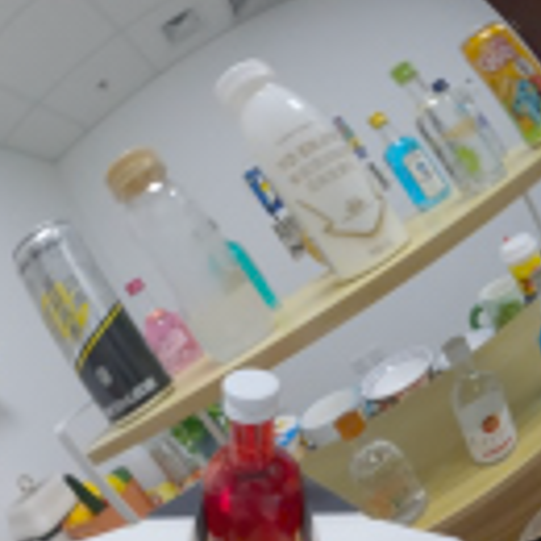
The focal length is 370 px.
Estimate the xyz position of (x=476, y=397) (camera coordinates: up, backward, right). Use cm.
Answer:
(-7.7, -19.5, 13.4)

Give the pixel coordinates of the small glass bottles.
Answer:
(484, 409)

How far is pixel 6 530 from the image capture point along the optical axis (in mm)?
553

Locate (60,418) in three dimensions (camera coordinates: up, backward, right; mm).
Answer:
(-501, -1032, -725)

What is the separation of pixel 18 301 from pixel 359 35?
7.866ft

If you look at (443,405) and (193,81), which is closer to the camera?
(443,405)

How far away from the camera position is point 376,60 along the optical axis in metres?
1.930

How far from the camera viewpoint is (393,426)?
33.4 cm

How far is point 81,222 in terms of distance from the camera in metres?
2.032

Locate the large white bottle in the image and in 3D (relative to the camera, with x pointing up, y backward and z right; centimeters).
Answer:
(305,168), at (5.5, -19.2, 2.0)

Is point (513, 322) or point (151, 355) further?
point (513, 322)

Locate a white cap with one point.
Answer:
(251, 393)

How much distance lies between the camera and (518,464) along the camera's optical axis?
0.177 metres

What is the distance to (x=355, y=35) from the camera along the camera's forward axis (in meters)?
1.933

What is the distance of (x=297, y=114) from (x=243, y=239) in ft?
6.051

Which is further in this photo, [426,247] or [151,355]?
[151,355]

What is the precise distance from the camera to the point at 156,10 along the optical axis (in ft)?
4.866

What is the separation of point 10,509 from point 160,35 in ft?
7.400

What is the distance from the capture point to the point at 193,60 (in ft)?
6.658

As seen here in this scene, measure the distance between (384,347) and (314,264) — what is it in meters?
0.628
